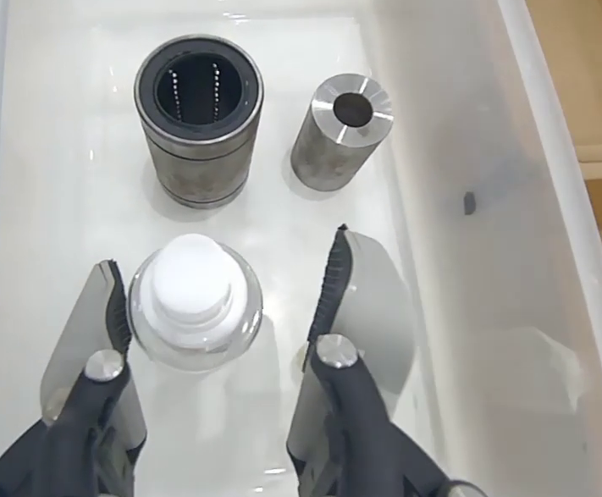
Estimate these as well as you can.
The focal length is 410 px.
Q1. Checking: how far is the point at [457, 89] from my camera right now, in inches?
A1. 7.4 in.

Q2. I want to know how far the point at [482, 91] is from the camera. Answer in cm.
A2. 17.2 cm.

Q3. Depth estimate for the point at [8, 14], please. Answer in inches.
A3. 5.0 in.

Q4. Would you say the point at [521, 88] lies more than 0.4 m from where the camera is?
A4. No.

